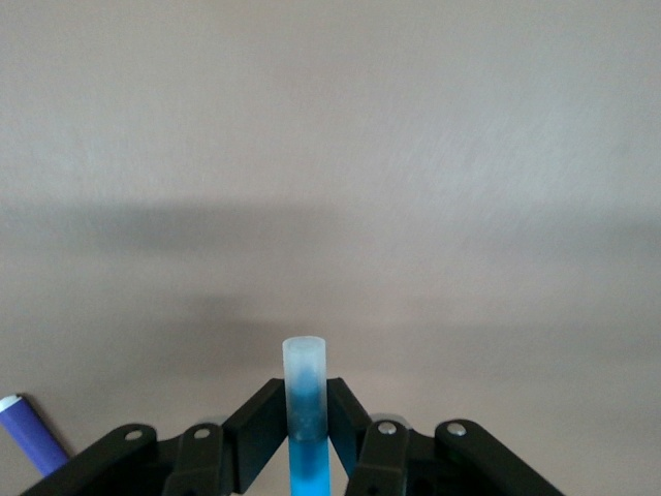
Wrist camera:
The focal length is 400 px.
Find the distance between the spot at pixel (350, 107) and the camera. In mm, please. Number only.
237
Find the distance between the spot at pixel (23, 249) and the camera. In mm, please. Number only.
248
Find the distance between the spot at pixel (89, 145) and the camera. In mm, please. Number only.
240
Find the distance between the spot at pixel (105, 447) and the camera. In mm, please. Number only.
99
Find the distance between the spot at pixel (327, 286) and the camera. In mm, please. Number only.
252
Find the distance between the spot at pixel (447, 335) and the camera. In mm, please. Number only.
257
